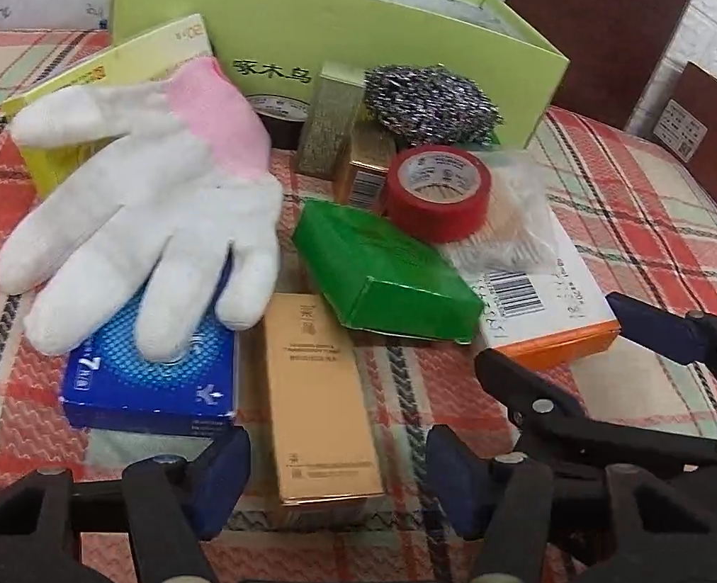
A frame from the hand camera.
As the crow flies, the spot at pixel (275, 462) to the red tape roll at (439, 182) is 14 cm.
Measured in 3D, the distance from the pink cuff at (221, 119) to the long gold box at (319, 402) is 15 cm.
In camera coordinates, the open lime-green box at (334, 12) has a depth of 26 cm.
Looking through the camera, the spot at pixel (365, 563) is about 14 cm away.
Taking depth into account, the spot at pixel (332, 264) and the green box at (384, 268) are 2 cm apart.
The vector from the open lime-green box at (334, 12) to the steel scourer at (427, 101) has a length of 7 cm.
